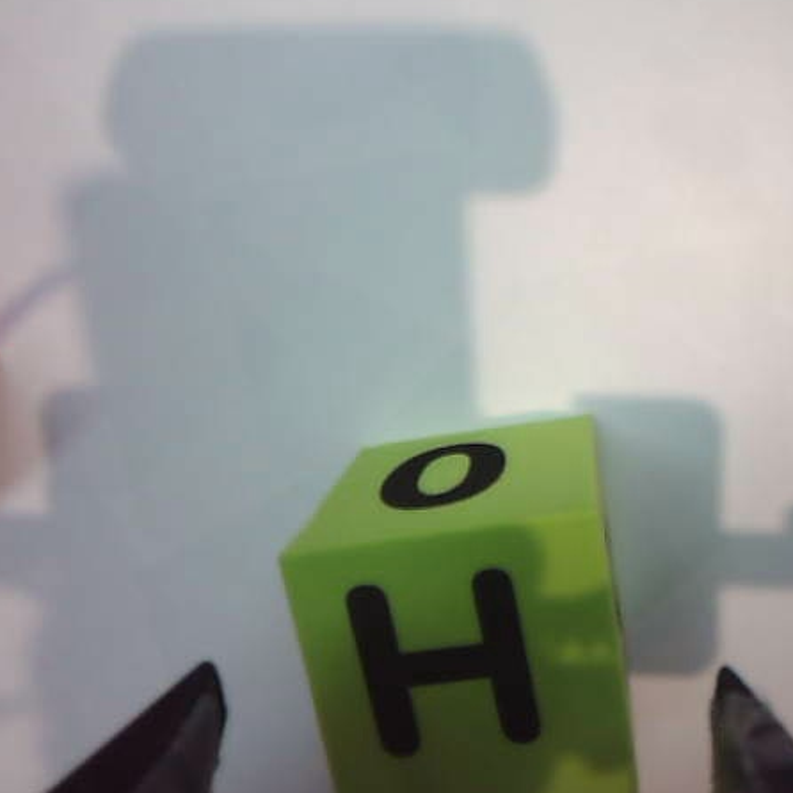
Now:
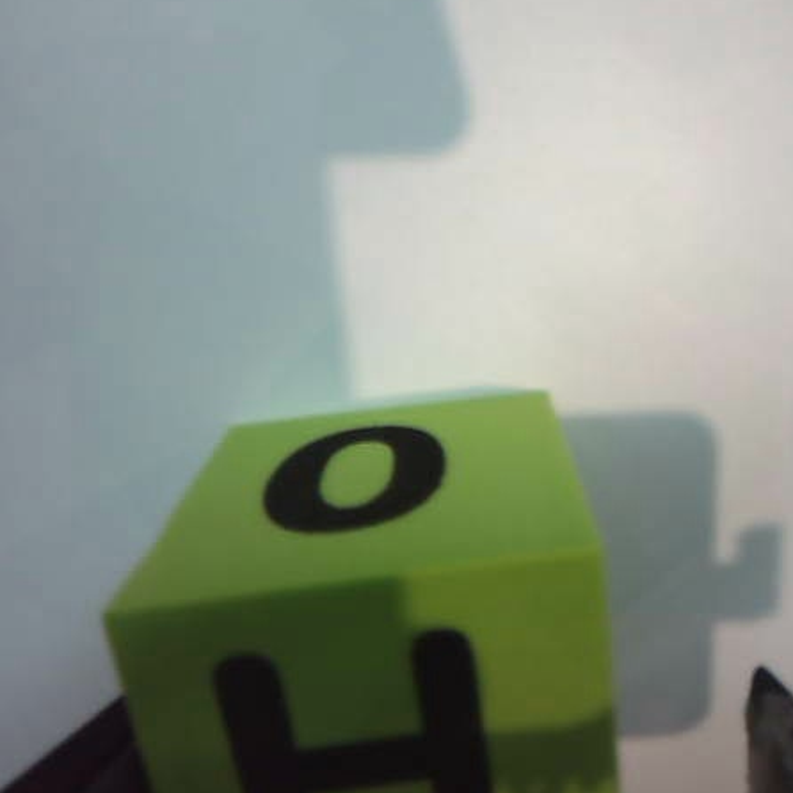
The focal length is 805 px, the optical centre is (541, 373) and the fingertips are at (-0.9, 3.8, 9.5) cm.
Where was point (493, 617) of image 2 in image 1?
[527, 560]
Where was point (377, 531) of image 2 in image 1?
[453, 507]
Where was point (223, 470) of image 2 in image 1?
[355, 475]
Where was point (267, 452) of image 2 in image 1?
[385, 463]
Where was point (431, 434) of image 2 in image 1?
[497, 447]
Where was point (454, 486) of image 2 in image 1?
[508, 477]
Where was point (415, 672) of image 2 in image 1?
[475, 599]
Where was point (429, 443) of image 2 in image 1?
[495, 452]
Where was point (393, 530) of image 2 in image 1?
[464, 506]
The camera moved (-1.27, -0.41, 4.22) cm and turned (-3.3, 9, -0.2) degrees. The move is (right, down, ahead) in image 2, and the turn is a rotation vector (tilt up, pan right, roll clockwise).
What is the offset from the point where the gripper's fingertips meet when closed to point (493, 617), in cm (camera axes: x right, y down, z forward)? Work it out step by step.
Match in image 1: (527, 560)
Lens distortion: small
With the camera's turn undone = (527, 560) rotated by (3.3, -9, 0.2) degrees = (399, 514)
Shift in y = 514 - 617 = -103 px
Pixels from centre = 514 - 373 = 141 px
Depth = (focal length * move down - pixels from centre * move ahead) / shift = (805 * (-0.41) - 141 * 4.22) / (-103) = (-330.05 - 595.02) / (-103) = -925.07 / (-103) = 9.0 cm
Right of the camera = (x - centre x) * depth / focal length = (493 - 541) * 9.0 / 805 = -0.5 cm
Down from the camera = (y - centre y) * depth / focal length = (617 - 373) * 9.0 / 805 = 2.7 cm
From the fingertips = (right, down, depth) - fingertips = (-0.5, 2.7, 9.0) - (-0.9, 3.8, 9.5) = (0.4, -1.1, -0.5) cm
Between the fingers? maybe
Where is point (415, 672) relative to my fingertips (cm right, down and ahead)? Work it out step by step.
Match in image 1: (475, 599)
Lens distortion: small
With the camera's turn undone = (475, 599) rotated by (3.3, -9, 0.2) degrees = (346, 554)
Shift in y = 554 - 672 = -118 px
Pixels from centre = 554 - 373 = 181 px
Depth = (focal length * move down - pixels from centre * move ahead) / shift = (805 * (-0.41) - 181 * 4.22) / (-118) = (-330.05 - 763.82) / (-118) = -1093.87 / (-118) = 9.3 cm
Right of the camera = (x - centre x) * depth / focal length = (415 - 541) * 9.3 / 805 = -1.5 cm
Down from the camera = (y - centre y) * depth / focal length = (672 - 373) * 9.3 / 805 = 3.5 cm
From the fingertips = (right, down, depth) - fingertips = (-1.5, 3.5, 9.3) - (-0.9, 3.8, 9.5) = (-0.6, -0.3, -0.2) cm
Between the fingers? yes
